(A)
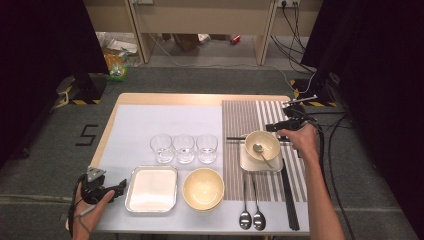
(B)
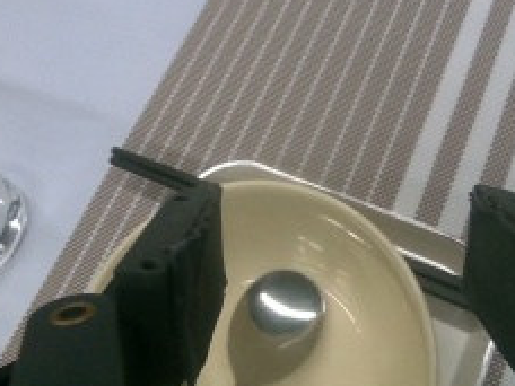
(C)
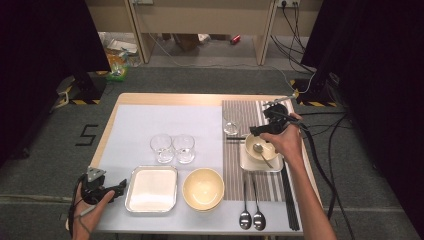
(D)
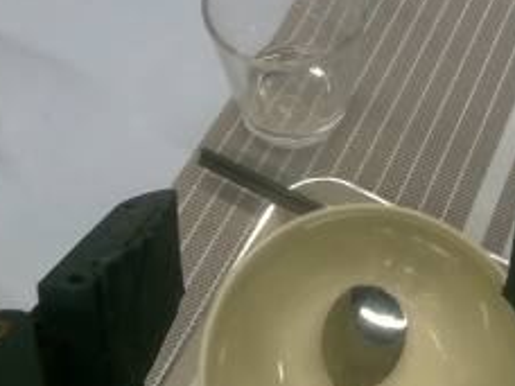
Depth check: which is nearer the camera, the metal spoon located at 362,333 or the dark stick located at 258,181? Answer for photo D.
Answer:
metal spoon
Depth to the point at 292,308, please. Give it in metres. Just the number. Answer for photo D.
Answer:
0.217
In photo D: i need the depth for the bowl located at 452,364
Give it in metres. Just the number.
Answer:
0.209
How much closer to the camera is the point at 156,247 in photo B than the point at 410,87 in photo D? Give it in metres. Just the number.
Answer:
0.208
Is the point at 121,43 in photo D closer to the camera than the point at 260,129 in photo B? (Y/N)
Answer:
N.
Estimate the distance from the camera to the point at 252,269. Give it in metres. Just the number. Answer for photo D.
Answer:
0.188
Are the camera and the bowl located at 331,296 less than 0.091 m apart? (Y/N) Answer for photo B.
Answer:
N.
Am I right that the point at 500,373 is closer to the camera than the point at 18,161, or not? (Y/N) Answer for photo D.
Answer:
Y.
